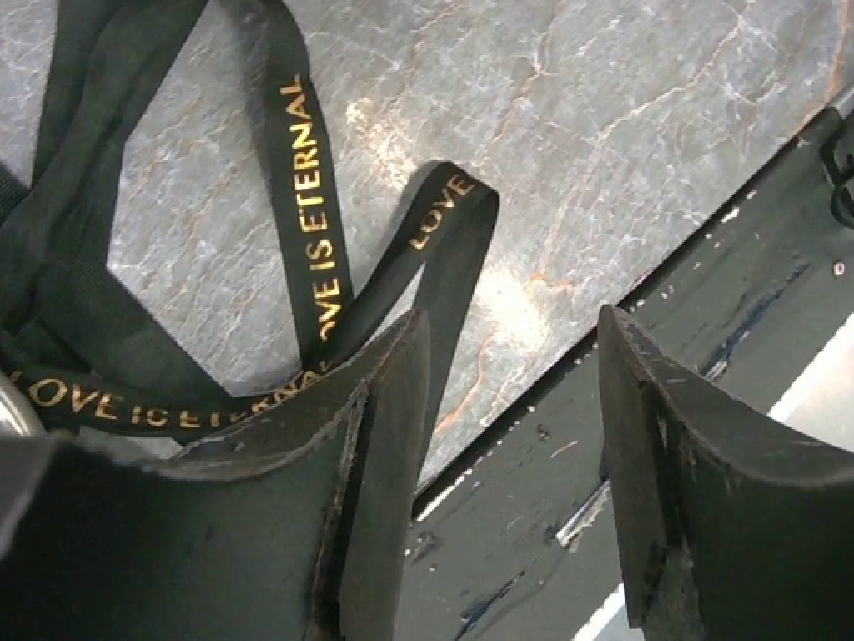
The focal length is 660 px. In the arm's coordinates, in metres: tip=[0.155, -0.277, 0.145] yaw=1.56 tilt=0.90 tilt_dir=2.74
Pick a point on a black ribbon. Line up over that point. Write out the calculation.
Black ribbon: pixel (74, 339)
Spot straight below the gripper: (382, 271)
Error right in the picture ≈ -0.107 m
Error up in the picture ≈ -0.020 m
Picture right, in the arm's axes = (cos(yaw), sin(yaw)) = (cos(1.56), sin(1.56)) = (0.011, 1.000)
Picture up, in the arm's axes = (-sin(yaw), cos(yaw)) = (-1.000, 0.011)
Move = error right × picture right + error up × picture up = -0.107 × (0.011, 1.000) + (-0.020) × (-1.000, 0.011) = (0.019, -0.107) m
New position = tip + move = (0.155, -0.277) + (0.019, -0.107) = (0.174, -0.384) m
Distance to move = √(0.019² + (-0.107)²) = 0.109 m
Lined up to begin with (within 0.02 m)? 0.109 ≥ 0.02, so no
